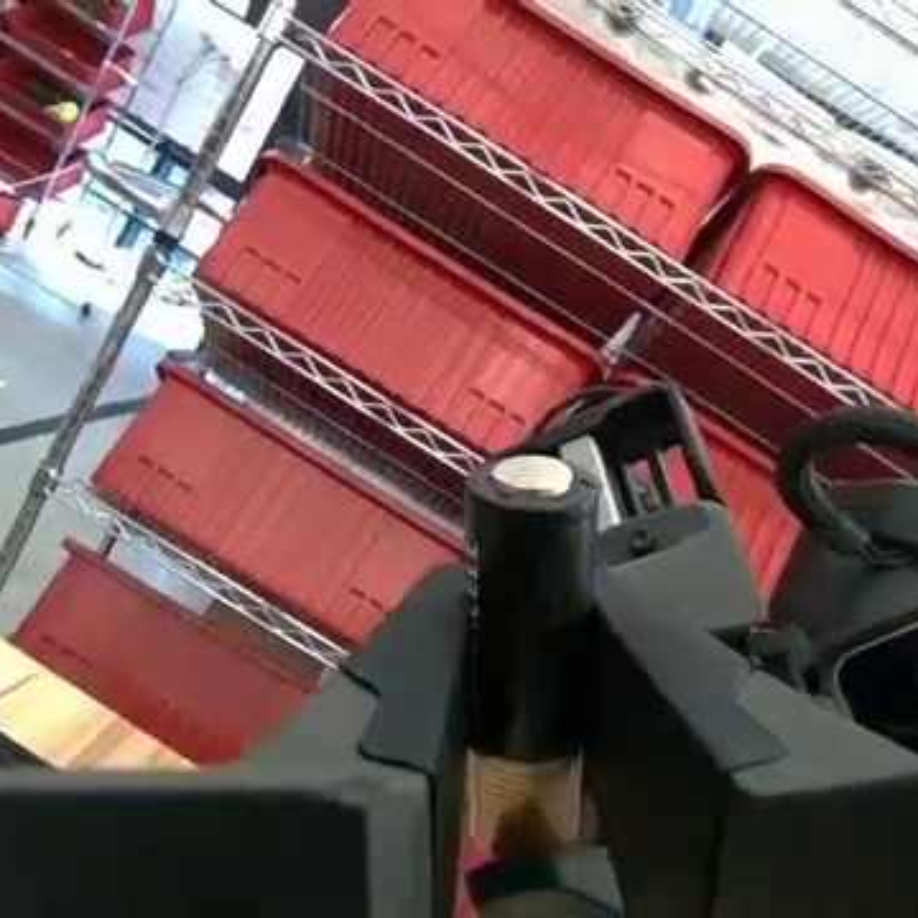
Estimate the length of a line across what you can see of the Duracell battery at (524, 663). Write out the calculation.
Physical size ≈ 4.7 cm
Opposite edges: (516, 848), (535, 456)
Apparent size = √((535 - 516)² + (848 - 456)²) = 392 px
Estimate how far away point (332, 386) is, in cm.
105.2
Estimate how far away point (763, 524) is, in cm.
101.6
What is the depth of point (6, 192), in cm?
410.5
